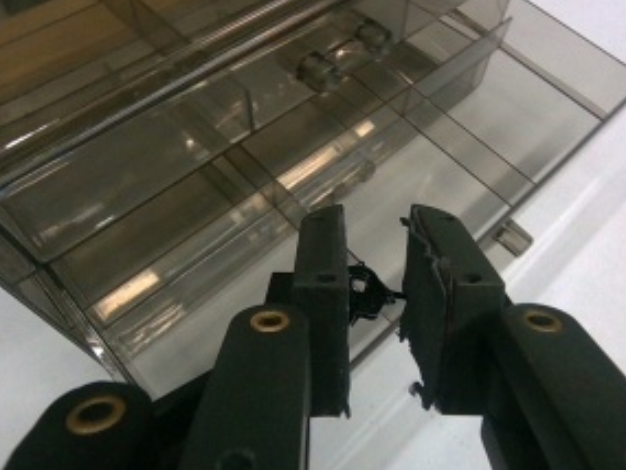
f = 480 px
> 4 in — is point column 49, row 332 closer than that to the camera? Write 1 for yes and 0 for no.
0
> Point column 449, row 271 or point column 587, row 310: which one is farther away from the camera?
Point column 587, row 310
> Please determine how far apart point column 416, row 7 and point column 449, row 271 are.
Approx. 5.1 in
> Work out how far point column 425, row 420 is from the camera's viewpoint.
Approx. 6.9 in
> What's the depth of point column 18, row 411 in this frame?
Approx. 7.0 in
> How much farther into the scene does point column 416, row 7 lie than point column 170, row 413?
Approx. 4.1 in
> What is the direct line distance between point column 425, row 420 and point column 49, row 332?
Approx. 6.0 in
